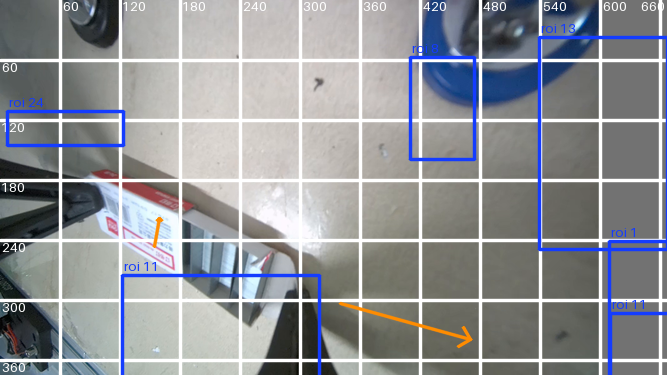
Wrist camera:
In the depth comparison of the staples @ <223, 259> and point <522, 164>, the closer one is point <522, 164>.
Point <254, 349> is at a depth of 11.9 centimetres.
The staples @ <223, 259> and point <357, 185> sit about 7.4 centimetres from each other.
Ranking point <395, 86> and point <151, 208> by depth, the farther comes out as point <151, 208>.
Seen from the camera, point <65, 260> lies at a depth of 19.1 centimetres.
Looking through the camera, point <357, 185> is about 8.0 centimetres away.
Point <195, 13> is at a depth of 9.3 centimetres.
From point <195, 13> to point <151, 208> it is 8.7 centimetres.
